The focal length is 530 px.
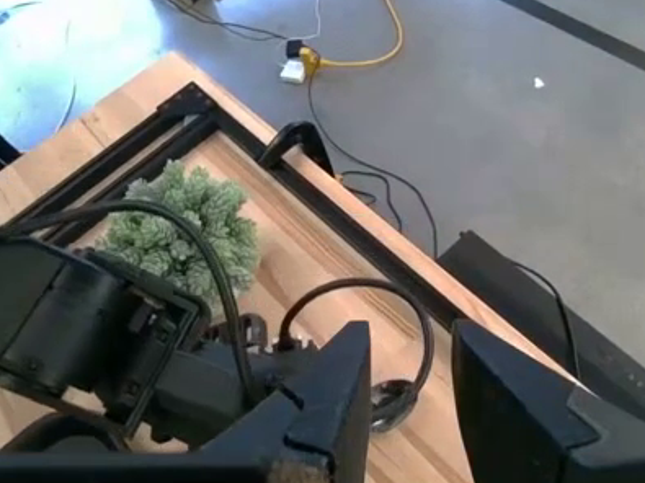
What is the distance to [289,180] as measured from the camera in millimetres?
621

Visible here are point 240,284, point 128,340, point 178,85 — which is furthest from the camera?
point 178,85

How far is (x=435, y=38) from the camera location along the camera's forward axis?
1.90 metres

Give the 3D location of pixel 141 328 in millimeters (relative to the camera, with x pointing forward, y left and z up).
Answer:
(294, 97, -47)

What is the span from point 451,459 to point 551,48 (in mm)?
1703

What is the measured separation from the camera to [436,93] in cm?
177.4

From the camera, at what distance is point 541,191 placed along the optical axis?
4.919ft

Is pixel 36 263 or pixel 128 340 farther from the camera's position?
pixel 128 340

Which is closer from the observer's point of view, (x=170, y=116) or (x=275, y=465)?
(x=275, y=465)

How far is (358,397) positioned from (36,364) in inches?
9.12

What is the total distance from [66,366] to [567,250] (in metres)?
1.38

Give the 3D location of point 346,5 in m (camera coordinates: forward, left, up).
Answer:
(2.100, -0.101, 0.928)

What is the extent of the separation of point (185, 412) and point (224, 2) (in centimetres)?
230.1

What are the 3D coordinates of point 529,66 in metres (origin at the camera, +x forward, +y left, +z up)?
(1.743, -0.700, 0.592)

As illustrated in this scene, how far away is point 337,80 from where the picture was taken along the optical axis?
1.91m

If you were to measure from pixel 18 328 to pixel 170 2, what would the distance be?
2.41 metres

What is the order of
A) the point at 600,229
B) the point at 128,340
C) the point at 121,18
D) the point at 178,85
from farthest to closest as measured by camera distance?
the point at 121,18
the point at 600,229
the point at 178,85
the point at 128,340

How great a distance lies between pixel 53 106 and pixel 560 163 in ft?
6.24

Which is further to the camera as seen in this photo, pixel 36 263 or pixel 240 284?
pixel 240 284

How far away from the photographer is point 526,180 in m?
1.53

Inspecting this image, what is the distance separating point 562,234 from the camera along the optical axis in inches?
55.81

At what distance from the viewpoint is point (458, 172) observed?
1599mm

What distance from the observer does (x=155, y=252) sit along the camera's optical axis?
462mm
